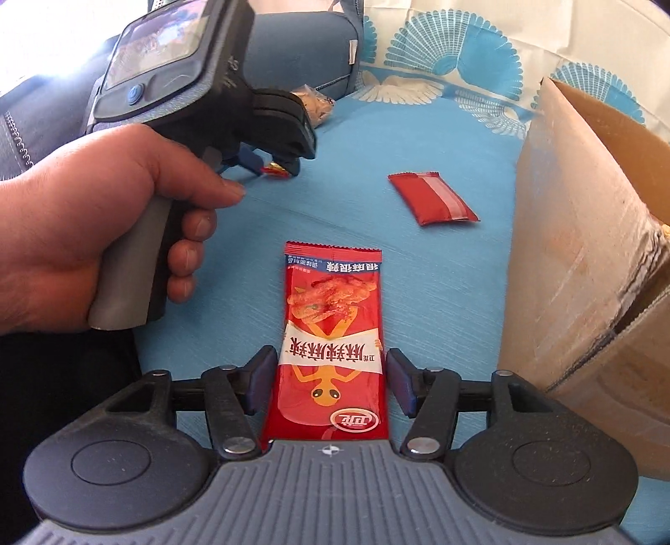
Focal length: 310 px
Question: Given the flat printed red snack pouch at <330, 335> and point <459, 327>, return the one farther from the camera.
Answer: point <459, 327>

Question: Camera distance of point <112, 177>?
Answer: 8 centimeters

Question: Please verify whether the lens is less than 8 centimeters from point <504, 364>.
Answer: no

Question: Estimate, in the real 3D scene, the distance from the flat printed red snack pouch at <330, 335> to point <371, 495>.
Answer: 9 centimeters

